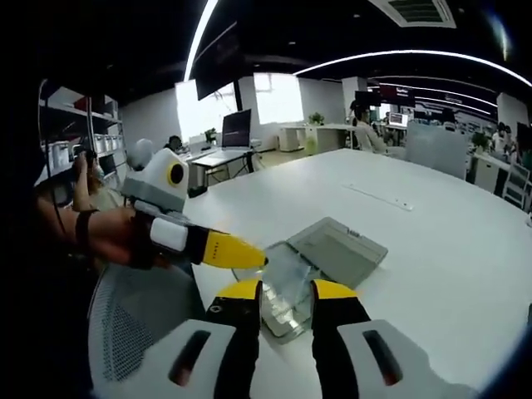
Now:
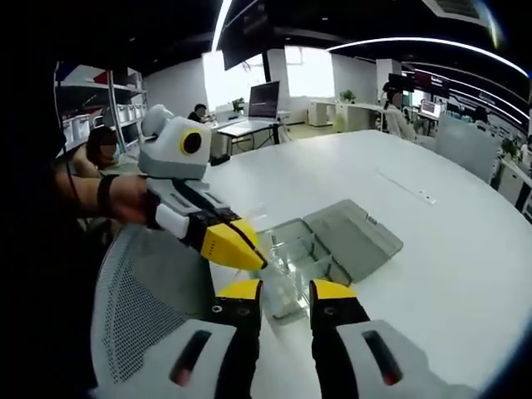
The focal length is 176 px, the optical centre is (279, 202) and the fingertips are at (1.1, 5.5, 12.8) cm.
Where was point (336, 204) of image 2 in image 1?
[316, 223]
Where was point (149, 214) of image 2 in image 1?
[134, 246]
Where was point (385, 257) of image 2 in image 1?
[372, 265]
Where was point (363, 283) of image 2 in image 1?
[357, 291]
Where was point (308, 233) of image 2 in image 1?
[294, 254]
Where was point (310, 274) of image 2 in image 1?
[301, 292]
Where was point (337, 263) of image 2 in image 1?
[327, 276]
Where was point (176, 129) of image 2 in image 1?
[163, 160]
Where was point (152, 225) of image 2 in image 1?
[137, 261]
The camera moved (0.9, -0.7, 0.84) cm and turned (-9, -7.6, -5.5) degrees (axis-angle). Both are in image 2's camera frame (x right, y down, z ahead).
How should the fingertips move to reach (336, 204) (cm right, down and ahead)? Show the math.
Match in image 1: (316, 223)
Lens distortion: small
Without the rotation = (316, 223) rotated by (9, 7.6, 5.5) degrees = (340, 200)
Parallax in x = 340 - 336 = 4 px, too small to triangulate
Depth by eye ≈ 35.7 cm
Right of the camera ≈ 11.9 cm
Down from the camera ≈ 0.4 cm
Offset = (right, down, depth) - fingertips = (11.9, 0.4, 35.7) - (1.1, 5.5, 12.8) = (10.8, -5.1, 22.9) cm
Between the fingers? no
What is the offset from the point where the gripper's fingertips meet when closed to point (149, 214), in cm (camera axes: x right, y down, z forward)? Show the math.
Match in image 1: (134, 246)
Lens distortion: too large to triangulate
Depth by eye ≈ 15.7 cm
Right of the camera ≈ -14.7 cm
Down from the camera ≈ 1.2 cm
Offset = (right, down, depth) - fingertips = (-14.7, 1.2, 15.7) - (1.1, 5.5, 12.8) = (-15.8, -4.3, 2.9) cm
Between the fingers? no
